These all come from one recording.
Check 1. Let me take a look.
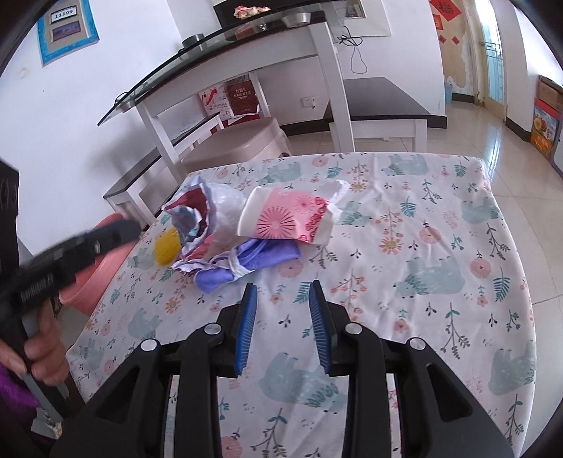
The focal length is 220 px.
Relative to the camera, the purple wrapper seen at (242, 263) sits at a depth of 0.188m.
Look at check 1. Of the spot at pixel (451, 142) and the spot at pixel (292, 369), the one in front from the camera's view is the spot at pixel (292, 369).
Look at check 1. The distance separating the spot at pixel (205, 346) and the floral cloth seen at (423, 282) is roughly 0.161m.
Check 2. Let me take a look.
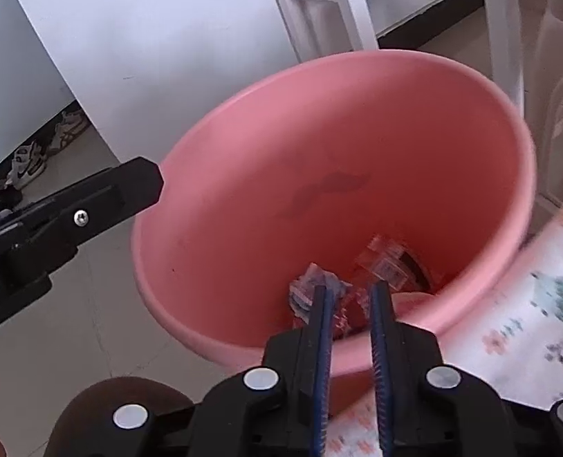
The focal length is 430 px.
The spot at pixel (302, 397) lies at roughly 0.080m from the camera.
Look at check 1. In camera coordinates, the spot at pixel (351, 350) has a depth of 0.069m.
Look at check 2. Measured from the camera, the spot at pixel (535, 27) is 1.115m away.
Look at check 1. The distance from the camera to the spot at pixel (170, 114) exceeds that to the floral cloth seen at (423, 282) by 1.131m.
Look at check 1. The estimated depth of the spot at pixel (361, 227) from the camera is 0.205m.
